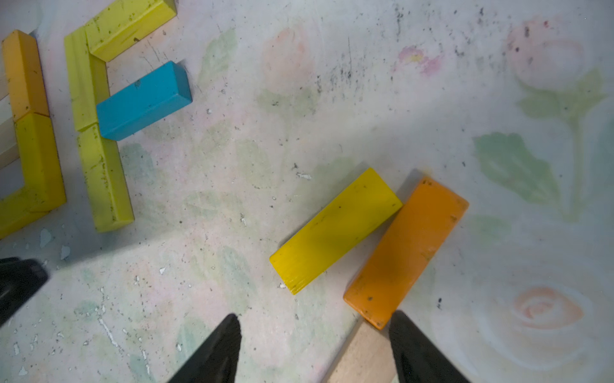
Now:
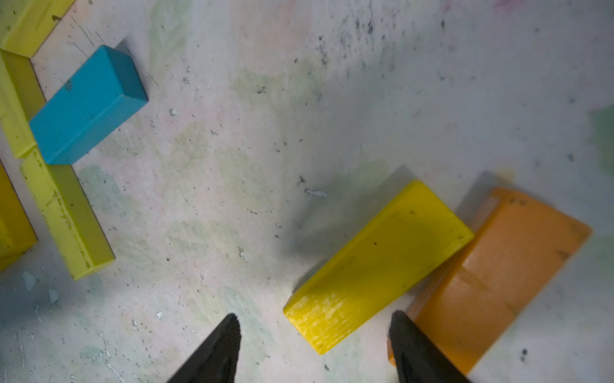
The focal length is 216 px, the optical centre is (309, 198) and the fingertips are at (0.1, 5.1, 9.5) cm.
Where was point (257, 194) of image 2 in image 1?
[261, 174]
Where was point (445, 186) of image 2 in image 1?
[390, 177]
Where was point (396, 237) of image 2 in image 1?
[353, 203]
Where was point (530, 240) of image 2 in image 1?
[435, 208]
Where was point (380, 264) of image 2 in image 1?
[342, 222]
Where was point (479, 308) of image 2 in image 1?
[405, 256]
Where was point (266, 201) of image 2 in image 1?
[267, 179]
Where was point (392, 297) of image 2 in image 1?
[349, 247]
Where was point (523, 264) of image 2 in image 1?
[431, 224]
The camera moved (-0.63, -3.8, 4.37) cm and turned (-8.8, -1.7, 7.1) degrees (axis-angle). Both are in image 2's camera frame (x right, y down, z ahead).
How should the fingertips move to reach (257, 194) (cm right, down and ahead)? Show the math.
In image 1: (261, 174)
Lens distortion: small
With the camera's turn undone = (261, 174) rotated by (8.8, 1.7, -7.1) degrees = (262, 146)
Shift in y = 146 - 194 = -48 px
Pixels from centre = 146 - 198 = -52 px
Depth = (focal length × move down - pixels from centre × move ahead) / shift = (216 × (-3.8) - (-52) × 4.37) / (-48) = (-820.8 - (-227.24)) / (-48) = -593.56 / (-48) = 12.4 cm
Right of the camera = (x - centre x) × depth / focal length = (257 - 309) × 12.4 / 216 = -3.0 cm
Down from the camera = (y - centre y) × depth / focal length = (194 - 198) × 12.4 / 216 = -0.2 cm
From the fingertips = (right, down, depth) - fingertips = (-3.0, -0.2, 12.4) - (0.1, 5.1, 9.5) = (-3.1, -5.3, 2.9) cm
Between the fingers? no
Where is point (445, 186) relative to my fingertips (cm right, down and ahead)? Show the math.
In image 1: (390, 177)
Lens distortion: small
With the camera's turn undone = (390, 177) rotated by (8.8, 1.7, -7.1) degrees = (395, 132)
Shift in y = 132 - 186 = -54 px
Pixels from centre = 132 - 198 = -66 px
Depth = (focal length × move down - pixels from centre × move ahead) / shift = (216 × (-3.8) - (-66) × 4.37) / (-54) = (-820.8 - (-288.42)) / (-54) = -532.38 / (-54) = 9.9 cm
Right of the camera = (x - centre x) × depth / focal length = (445 - 309) × 9.9 / 216 = 6.2 cm
Down from the camera = (y - centre y) × depth / focal length = (186 - 198) × 9.9 / 216 = -0.6 cm
From the fingertips = (right, down, depth) - fingertips = (6.2, -0.6, 9.9) - (0.1, 5.1, 9.5) = (6.1, -5.7, 0.4) cm
Between the fingers? no
